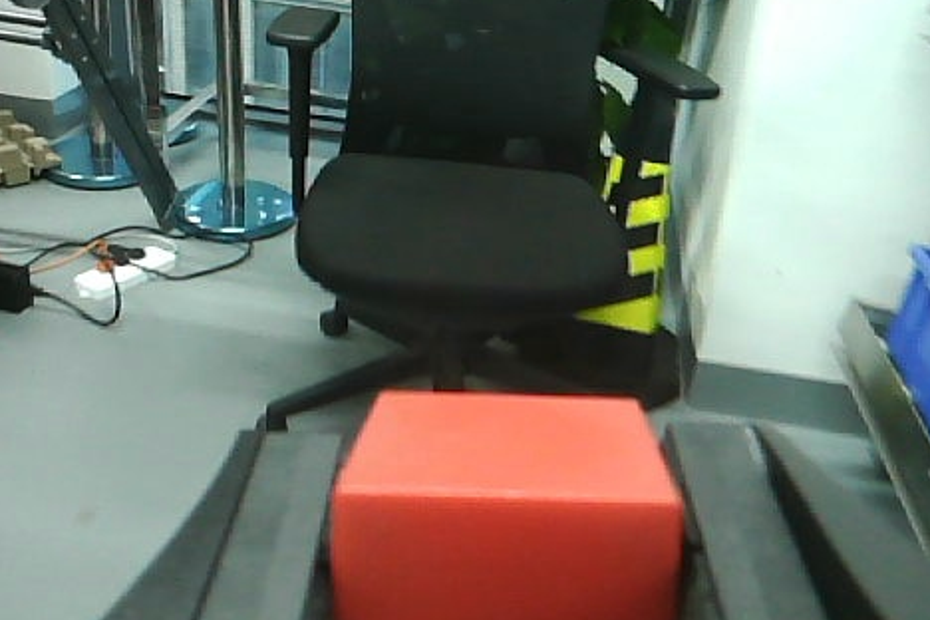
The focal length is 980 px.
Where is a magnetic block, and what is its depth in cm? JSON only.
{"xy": [507, 525], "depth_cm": 8.6}
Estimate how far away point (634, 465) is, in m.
0.093
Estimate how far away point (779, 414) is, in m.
1.859
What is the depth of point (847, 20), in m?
1.583
